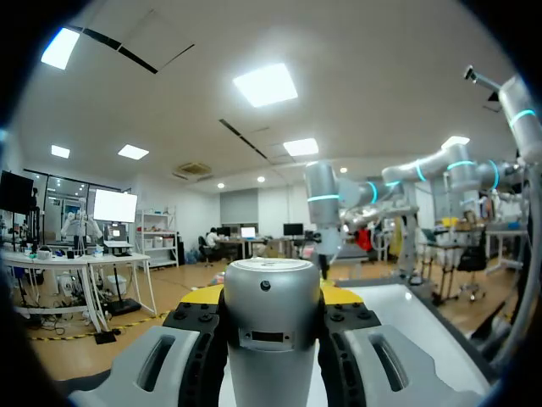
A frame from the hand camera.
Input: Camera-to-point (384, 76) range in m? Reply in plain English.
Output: Point (384, 76) sits about 1.35 m away.
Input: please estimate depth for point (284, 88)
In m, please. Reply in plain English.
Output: 1.71 m from the camera.
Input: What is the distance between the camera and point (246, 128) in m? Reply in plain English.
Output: Depth: 2.68 m.
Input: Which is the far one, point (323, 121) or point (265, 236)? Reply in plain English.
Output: That's point (265, 236).
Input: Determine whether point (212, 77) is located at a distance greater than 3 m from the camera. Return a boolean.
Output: False
